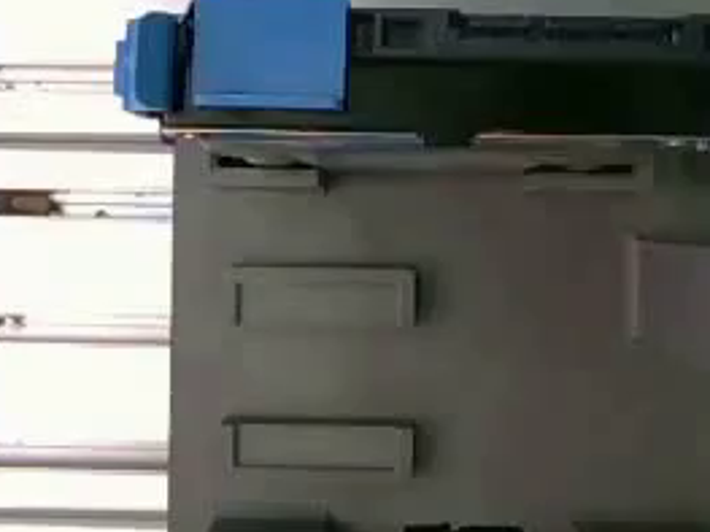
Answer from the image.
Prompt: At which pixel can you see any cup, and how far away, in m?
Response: No cup in view, so I can't say.

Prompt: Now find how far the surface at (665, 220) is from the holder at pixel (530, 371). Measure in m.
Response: Around 0.063 metres

